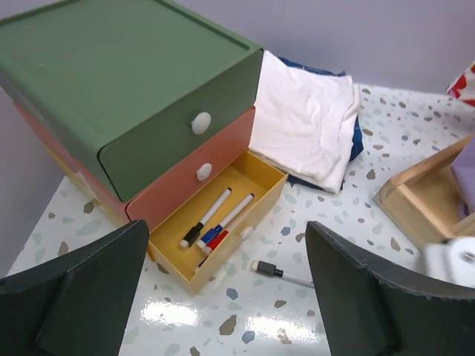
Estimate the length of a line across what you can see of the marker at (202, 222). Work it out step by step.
Real size ~ 11.1 cm
Endpoints: (182, 248), (230, 188)
Size in pixels = sqrt((230 - 182)**2 + (248 - 188)**2) = 77 px
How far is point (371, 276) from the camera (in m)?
0.08
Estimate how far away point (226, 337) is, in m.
0.33
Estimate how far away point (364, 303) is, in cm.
8.1
